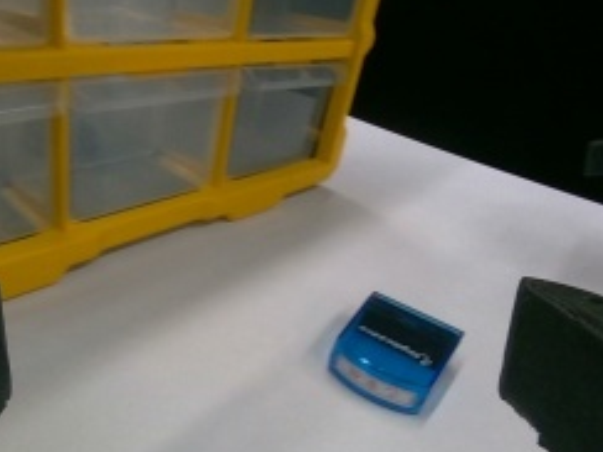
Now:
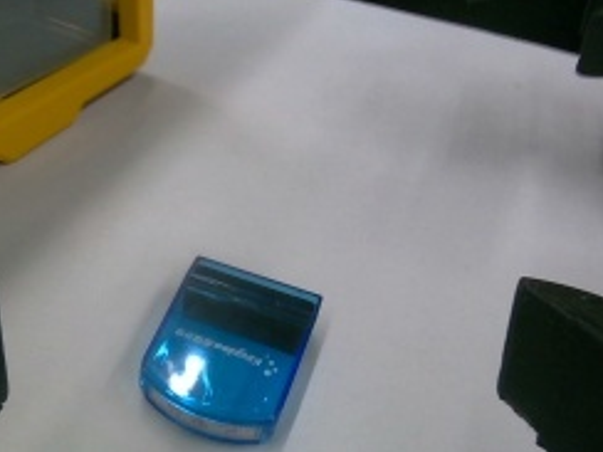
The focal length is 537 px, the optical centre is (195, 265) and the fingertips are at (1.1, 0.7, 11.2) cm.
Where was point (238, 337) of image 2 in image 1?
[401, 342]
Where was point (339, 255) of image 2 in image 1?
[475, 323]
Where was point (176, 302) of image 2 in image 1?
[357, 316]
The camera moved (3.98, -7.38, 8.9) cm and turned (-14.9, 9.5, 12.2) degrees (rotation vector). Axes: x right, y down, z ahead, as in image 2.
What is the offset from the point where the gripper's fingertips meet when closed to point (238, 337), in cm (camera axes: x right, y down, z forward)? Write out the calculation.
Match in image 1: (401, 342)
Lens distortion: small
Corrected for the turn = (401, 342) rotated by (14.9, -9.5, -12.2) degrees = (302, 168)
Parallax in y = 168 - 337 = -169 px
Pixels from centre = 168 - 265 = -97 px
Depth = (focal length * move down - pixels from centre * move ahead) / parallax = (537 * (-7.38) - (-97) * 8.9) / (-169) = (-3963.06 - (-863.3)) / (-169) = -3099.76 / (-169) = 18.3 cm
Right of the camera = (x - centre x) * depth / focal length = (238 - 195) * 18.3 / 537 = 1.5 cm
Down from the camera = (y - centre y) * depth / focal length = (337 - 265) * 18.3 / 537 = 2.5 cm
Offset = (right, down, depth) - fingertips = (1.5, 2.5, 18.3) - (1.1, 0.7, 11.2) = (0.4, 1.8, 7.1) cm
Would the fingertips close on that exact spot? no
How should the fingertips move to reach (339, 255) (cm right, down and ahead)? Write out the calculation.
Match in image 1: (475, 323)
Lens distortion: small
Corrected for the turn = (475, 323) rotated by (14.9, -9.5, -12.2) degrees = (365, 135)
Parallax in y = 135 - 255 = -120 px
Pixels from centre = 135 - 265 = -130 px
Depth = (focal length * move down - pixels from centre * move ahead) / parallax = (537 * (-7.38) - (-130) * 8.9) / (-120) = (-3963.06 - (-1157)) / (-120) = -2806.06 / (-120) = 23.4 cm
Right of the camera = (x - centre x) * depth / focal length = (339 - 195) * 23.4 / 537 = 6.3 cm
Down from the camera = (y - centre y) * depth / focal length = (255 - 265) * 23.4 / 537 = -0.4 cm
Offset = (right, down, depth) - fingertips = (6.3, -0.4, 23.4) - (1.1, 0.7, 11.2) = (5.2, -1.1, 12.2) cm
Would the fingertips close on that exact spot? no
